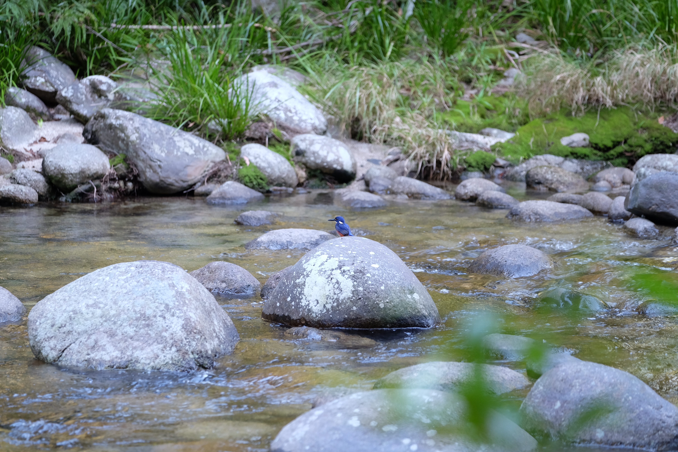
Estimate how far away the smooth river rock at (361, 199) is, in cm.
2325.0
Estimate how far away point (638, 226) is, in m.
22.735
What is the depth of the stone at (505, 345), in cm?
1650.0
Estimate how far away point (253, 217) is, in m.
22.745
